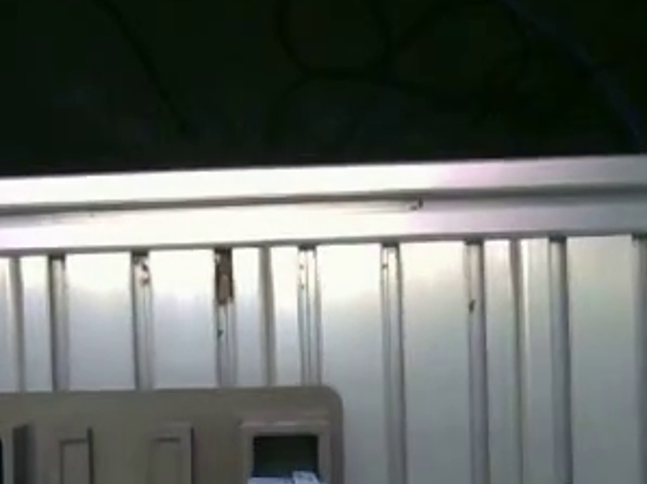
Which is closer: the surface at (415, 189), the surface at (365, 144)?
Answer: The surface at (415, 189) is nearer.
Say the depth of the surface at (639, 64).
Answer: Approximately 52.0 in.
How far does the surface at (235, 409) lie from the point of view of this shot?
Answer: Somewhere near 15.5 in.
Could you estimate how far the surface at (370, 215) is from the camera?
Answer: Close to 16.4 in.
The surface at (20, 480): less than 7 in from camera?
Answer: No
